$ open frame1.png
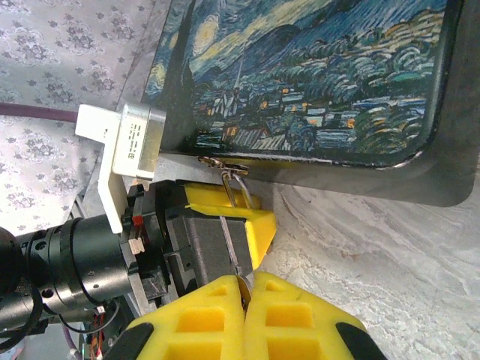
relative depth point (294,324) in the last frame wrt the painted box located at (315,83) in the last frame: -0.053 m.
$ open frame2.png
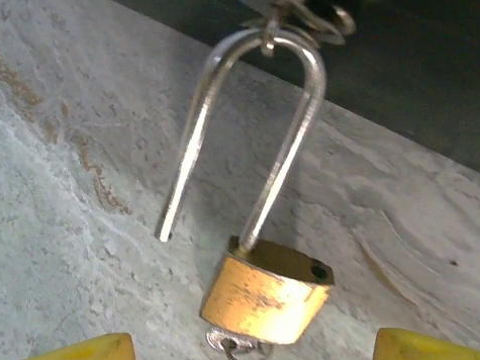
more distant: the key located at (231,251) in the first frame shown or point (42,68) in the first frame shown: Point (42,68) in the first frame shown.
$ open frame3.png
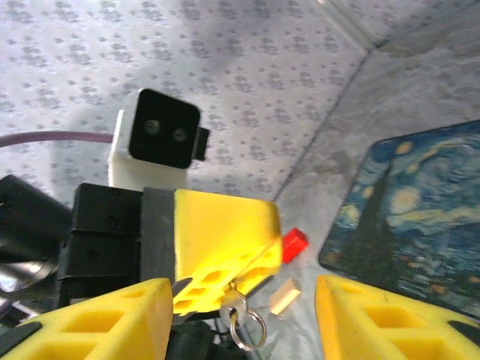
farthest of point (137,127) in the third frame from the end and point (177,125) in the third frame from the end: Point (177,125) in the third frame from the end.
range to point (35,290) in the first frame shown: 0.168 m.
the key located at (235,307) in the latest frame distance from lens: 0.126 m.
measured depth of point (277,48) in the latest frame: 0.735 m.
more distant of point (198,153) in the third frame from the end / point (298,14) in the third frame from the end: Point (198,153) in the third frame from the end.
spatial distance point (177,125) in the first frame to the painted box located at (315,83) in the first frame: 0.112 m.
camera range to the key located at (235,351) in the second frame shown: 0.122 m.
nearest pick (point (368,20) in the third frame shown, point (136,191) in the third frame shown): Point (136,191) in the third frame shown.
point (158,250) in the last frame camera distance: 0.114 m.
